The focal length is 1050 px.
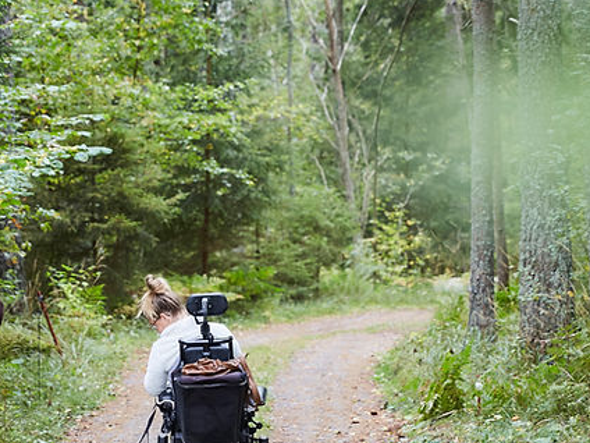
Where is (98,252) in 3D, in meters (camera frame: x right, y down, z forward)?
(-3.73, 0.59, 19.72)

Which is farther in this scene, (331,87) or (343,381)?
(331,87)

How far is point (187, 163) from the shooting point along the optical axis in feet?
69.3

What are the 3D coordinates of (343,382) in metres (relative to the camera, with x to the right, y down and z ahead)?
(0.64, 2.17, 14.13)

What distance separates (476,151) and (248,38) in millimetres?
13898

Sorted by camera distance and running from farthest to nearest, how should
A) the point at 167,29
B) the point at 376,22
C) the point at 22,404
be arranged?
1. the point at 376,22
2. the point at 167,29
3. the point at 22,404

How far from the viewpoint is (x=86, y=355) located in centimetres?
1461

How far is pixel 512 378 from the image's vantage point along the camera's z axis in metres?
10.2

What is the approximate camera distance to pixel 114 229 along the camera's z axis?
1906 centimetres

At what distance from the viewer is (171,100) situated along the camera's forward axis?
20.5 meters

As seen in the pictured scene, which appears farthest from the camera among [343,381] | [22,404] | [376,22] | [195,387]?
[376,22]

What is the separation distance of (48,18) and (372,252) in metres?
12.9

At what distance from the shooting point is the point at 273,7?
1466 inches

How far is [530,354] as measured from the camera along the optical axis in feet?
36.4

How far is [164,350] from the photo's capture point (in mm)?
7140

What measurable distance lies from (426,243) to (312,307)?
811 cm

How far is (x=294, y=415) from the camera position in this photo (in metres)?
11.8

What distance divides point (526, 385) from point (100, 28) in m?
13.7

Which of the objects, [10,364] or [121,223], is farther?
[121,223]

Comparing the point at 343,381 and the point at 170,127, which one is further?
the point at 170,127

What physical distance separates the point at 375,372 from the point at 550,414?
5345mm

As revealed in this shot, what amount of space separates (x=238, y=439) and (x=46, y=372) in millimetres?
6454

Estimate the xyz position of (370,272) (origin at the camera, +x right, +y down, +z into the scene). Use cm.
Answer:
(193, 131, 2709)
